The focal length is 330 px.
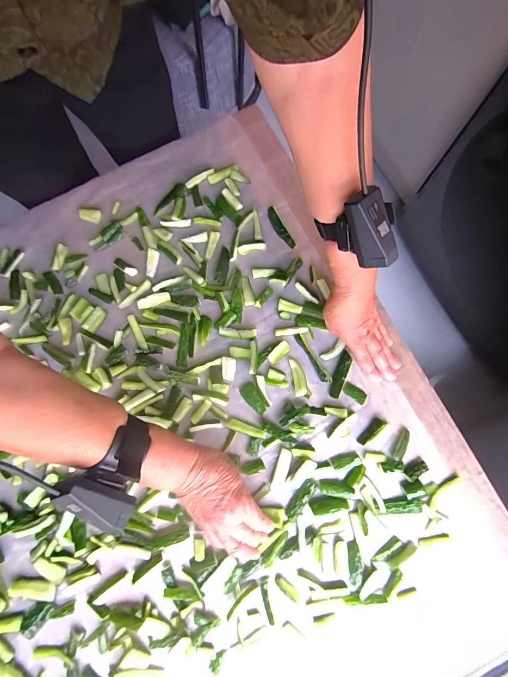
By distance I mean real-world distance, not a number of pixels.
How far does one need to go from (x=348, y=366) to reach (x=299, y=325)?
0.088 m

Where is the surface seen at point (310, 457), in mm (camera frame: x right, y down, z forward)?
(76, 159, 443)

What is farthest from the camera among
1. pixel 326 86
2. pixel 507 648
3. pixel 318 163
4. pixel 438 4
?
pixel 438 4

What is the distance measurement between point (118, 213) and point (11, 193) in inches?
7.03

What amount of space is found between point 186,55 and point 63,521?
0.940 metres

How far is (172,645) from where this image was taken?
40.2 centimetres

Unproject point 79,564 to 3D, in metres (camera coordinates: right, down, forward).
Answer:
(-0.227, 0.294, 0.430)

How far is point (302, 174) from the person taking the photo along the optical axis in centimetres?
32.0

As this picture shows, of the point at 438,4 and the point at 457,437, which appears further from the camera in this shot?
the point at 438,4

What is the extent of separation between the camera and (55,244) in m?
0.506

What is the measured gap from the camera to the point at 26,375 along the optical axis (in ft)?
0.898

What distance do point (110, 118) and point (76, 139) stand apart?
0.065 metres

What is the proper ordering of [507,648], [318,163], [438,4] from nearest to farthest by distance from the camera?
1. [318,163]
2. [507,648]
3. [438,4]

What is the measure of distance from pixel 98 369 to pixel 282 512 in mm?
319

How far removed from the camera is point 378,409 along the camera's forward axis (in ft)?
1.501

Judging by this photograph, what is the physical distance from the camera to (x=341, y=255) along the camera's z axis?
352 mm

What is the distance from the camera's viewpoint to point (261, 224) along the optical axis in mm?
510

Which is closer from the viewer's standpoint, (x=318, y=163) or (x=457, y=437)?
(x=318, y=163)

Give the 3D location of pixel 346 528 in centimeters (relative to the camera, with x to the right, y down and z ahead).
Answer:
(12.0, 24.6, 42.8)

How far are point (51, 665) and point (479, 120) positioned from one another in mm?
1100

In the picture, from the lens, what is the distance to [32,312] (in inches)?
19.35

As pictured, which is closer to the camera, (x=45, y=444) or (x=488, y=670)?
(x=45, y=444)

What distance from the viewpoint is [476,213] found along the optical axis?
972mm
